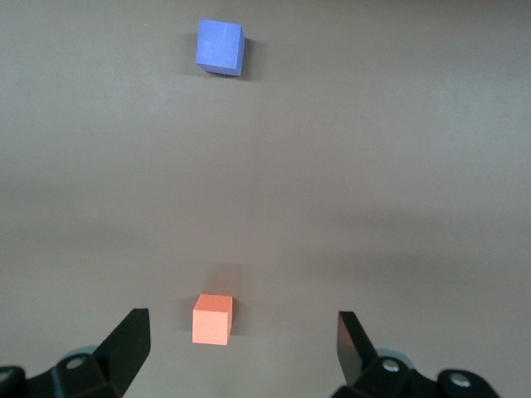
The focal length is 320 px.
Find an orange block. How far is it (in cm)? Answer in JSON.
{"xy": [213, 318], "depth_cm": 54.4}
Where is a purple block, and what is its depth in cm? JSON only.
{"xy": [220, 46], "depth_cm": 45.4}
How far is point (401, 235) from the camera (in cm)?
56.7
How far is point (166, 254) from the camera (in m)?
0.582
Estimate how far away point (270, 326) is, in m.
0.608
